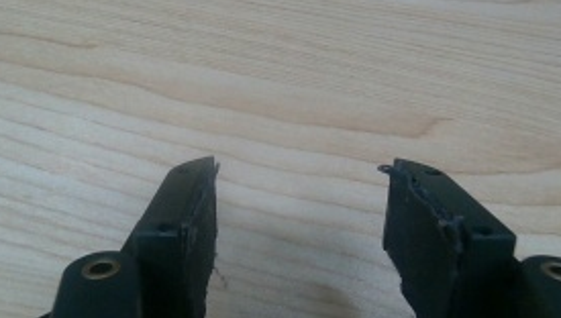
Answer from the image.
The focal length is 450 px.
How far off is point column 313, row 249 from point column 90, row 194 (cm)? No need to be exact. Approximately 7 cm.
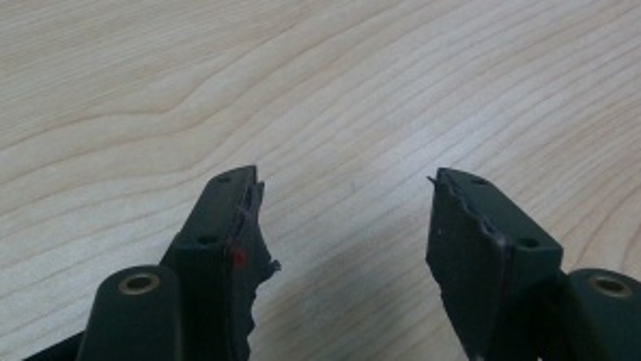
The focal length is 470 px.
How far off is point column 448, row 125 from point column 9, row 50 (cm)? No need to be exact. Approximately 16 cm.
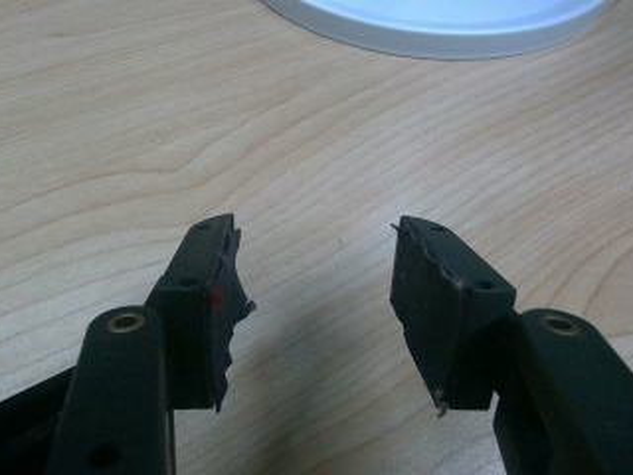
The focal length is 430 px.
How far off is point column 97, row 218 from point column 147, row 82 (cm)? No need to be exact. Approximately 7 cm.
